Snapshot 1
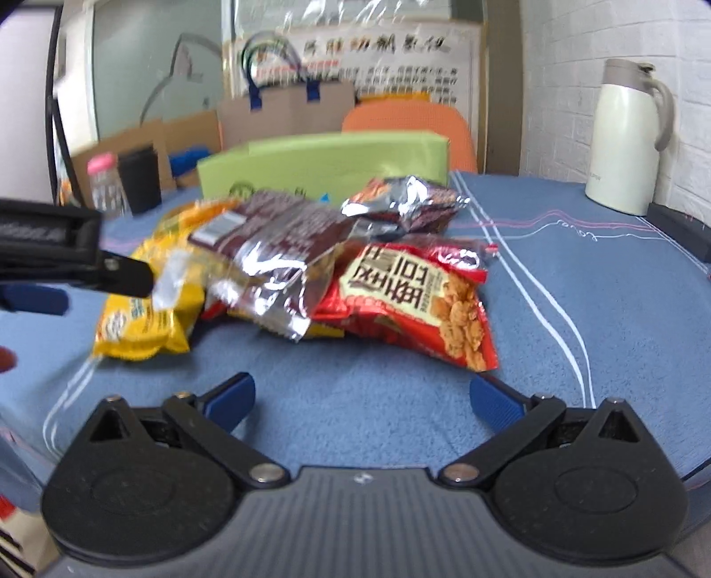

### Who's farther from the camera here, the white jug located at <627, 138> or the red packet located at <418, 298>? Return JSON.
{"answer": "white jug"}

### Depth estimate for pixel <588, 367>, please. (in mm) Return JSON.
{"answer_mm": 151}

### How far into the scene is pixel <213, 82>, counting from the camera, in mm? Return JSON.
{"answer_mm": 1014}

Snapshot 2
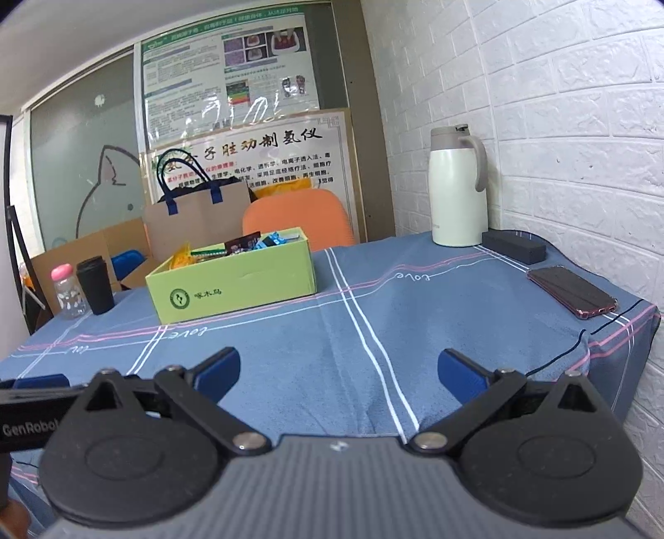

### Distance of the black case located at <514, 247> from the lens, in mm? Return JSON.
{"answer_mm": 503}

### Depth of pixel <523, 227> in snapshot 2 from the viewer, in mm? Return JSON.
{"answer_mm": 549}

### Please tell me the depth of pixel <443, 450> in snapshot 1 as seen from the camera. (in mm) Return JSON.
{"answer_mm": 126}

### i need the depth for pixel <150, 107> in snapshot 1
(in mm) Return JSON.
{"answer_mm": 1053}

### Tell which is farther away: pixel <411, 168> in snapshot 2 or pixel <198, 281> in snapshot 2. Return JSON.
{"answer": "pixel <411, 168> in snapshot 2"}

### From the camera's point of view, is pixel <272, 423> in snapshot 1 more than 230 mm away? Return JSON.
{"answer": false}

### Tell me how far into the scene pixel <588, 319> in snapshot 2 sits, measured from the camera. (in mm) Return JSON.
{"answer_mm": 277}

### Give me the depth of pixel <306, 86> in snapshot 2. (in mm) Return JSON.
{"answer_mm": 1138}

